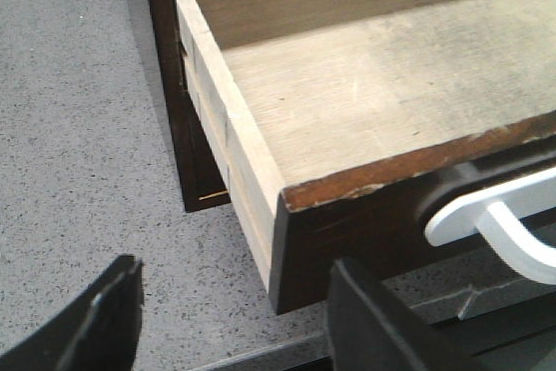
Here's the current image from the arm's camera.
Q1. Right or left — which way should the gripper go to back away from the white handle at (490,211)?
(a) right
(b) left
A1. (b) left

Q2. The drawer at (366,75) is fixed in place; which horizontal direction should the white handle at (490,211) be shifted to reach it?
(a) left
(b) right
A2. (a) left

Q3. Say whether the white handle at (490,211) appears up or down from the drawer at (366,75) in the image.
(a) up
(b) down
A3. (b) down

Q4. hey, quick one: if someone slid the drawer at (366,75) over to the white handle at (490,211), would it be getting closer to the camera or farther from it?
(a) farther
(b) closer
A4. (b) closer

